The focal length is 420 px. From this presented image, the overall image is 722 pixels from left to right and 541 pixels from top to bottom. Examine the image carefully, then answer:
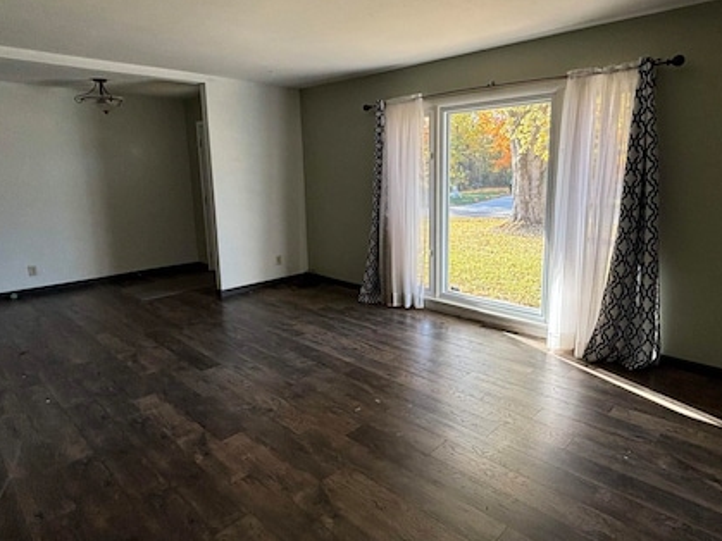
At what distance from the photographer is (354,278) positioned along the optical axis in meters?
5.09

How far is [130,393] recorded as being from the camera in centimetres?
283

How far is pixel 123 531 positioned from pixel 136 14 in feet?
9.20

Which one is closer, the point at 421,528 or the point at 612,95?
the point at 421,528

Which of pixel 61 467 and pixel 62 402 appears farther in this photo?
pixel 62 402

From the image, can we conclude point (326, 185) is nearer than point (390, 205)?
No

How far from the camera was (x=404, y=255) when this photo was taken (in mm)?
4191

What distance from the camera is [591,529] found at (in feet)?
4.99

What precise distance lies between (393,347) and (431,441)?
1.22 m

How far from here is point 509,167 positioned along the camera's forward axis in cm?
339

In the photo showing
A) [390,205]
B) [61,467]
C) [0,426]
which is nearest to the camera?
[61,467]

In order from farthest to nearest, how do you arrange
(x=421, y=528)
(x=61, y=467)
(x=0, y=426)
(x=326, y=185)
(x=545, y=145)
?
(x=326, y=185)
(x=545, y=145)
(x=0, y=426)
(x=61, y=467)
(x=421, y=528)

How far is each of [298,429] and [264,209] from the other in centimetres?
333

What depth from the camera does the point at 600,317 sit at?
275 centimetres

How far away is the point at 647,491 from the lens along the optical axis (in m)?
1.66

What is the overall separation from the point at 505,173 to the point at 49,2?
3.21 meters

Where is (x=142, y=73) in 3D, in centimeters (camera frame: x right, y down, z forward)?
(-201, -188, 420)

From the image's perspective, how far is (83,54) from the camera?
3.75 m

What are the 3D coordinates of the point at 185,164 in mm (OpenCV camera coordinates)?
(-2341, -1486, 6109)

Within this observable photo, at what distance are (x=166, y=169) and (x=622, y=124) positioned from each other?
5498mm

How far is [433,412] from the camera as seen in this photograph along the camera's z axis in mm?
2375

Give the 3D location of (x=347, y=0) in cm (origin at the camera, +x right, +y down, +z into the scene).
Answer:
(-6, -157, 239)

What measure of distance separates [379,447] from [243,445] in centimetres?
68
